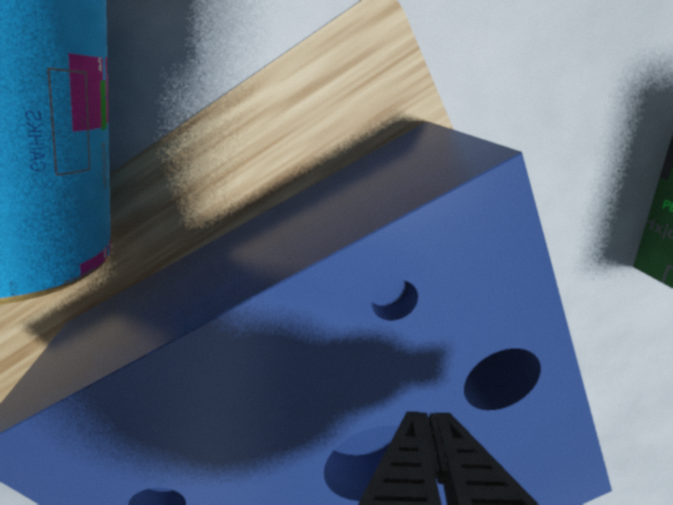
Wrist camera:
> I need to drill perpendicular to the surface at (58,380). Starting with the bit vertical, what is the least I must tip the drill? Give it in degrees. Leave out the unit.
90
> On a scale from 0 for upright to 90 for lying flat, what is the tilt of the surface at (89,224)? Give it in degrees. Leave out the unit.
15
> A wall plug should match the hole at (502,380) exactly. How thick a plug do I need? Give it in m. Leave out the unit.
0.034
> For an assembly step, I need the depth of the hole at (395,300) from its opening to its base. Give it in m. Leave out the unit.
0.010
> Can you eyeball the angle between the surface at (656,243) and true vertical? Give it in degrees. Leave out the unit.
0
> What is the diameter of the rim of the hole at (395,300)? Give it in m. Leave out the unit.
0.017
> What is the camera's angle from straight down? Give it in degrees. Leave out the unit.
27
